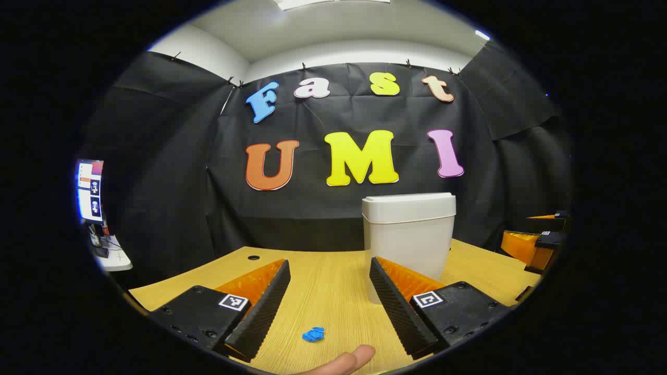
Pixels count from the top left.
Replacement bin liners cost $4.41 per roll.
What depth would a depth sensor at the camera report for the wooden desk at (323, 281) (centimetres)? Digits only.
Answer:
41.8
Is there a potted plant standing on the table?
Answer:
No, there is no potted plant on the table.
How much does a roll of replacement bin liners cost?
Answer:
A roll of replacement bin liners costs $4.41.
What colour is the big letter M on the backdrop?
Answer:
The letter M is yellow.
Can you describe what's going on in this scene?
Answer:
A gripper with two dark and orange jaws reaches over a light wooden table, where a white bin and a small crumpled blue item sit. Part of a person's hand shows at the bottom edge. Behind the table, colourful letters spelling "Fast UMI" hang on a black cloth backdrop.
